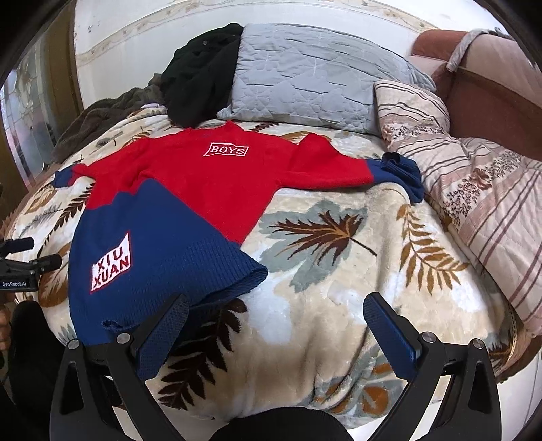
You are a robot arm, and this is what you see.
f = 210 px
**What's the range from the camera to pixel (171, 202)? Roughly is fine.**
about 23 cm

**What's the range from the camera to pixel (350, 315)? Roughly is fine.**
about 17 cm

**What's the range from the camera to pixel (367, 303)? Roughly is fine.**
about 10 cm

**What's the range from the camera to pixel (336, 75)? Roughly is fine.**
about 44 cm

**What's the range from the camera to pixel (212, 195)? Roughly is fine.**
about 29 cm

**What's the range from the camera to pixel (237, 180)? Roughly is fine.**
about 31 cm

